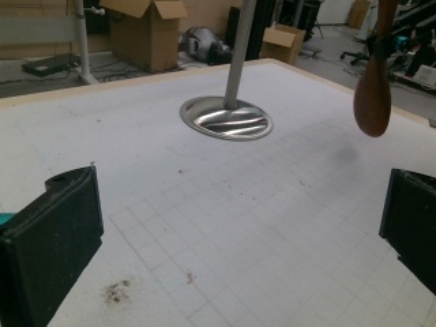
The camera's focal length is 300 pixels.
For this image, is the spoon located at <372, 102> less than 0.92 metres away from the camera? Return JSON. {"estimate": true}
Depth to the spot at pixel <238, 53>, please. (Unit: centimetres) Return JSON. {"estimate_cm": 42.2}
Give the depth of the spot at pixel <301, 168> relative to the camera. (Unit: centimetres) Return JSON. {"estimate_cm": 39.3}
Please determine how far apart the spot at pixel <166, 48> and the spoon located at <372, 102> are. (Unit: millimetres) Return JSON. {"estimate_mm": 2168}
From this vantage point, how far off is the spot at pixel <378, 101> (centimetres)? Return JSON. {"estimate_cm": 37.3}
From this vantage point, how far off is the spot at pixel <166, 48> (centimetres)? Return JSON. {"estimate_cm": 229.4}
